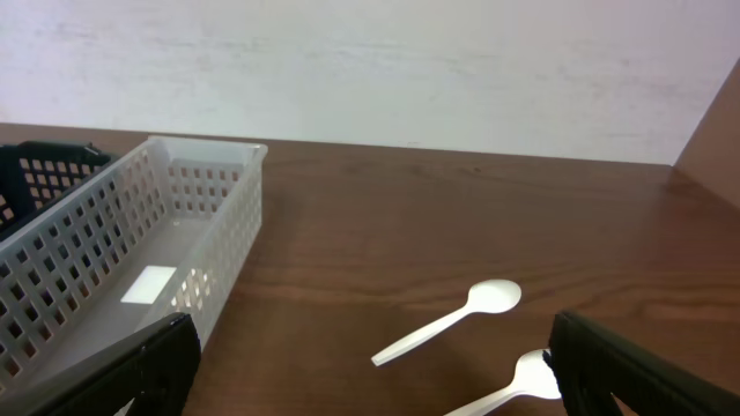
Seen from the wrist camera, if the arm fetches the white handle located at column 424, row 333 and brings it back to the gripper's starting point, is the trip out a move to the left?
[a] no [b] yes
[a] no
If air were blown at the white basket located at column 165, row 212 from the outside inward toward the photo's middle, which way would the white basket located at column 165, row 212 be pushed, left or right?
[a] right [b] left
[a] right
